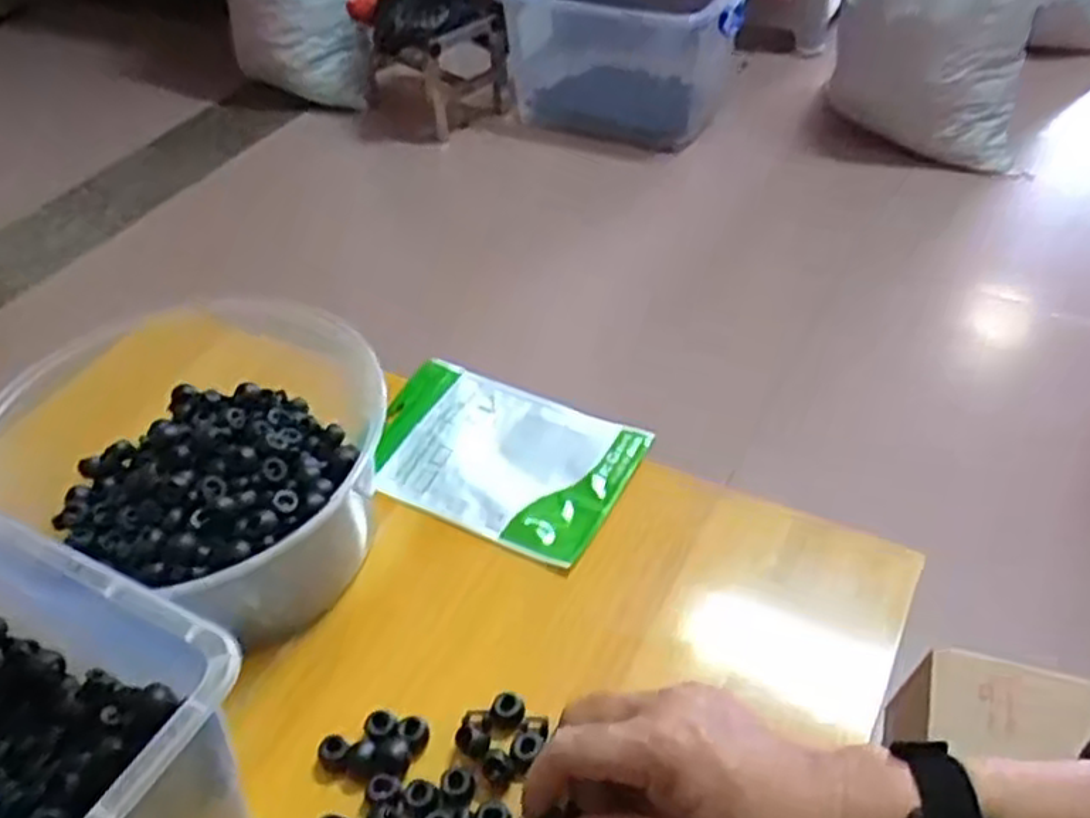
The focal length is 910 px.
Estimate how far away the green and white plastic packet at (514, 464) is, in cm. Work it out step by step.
Opposite edges: (385, 423), (616, 503)
Physical size ≈ 16.2 cm
Size in the image = sqrt((616 - 385)^2 + (503 - 423)^2) = 244 px
Distance = focal length * physical size / size in the image = 910 * 16.2 / 244 = 60.4 cm
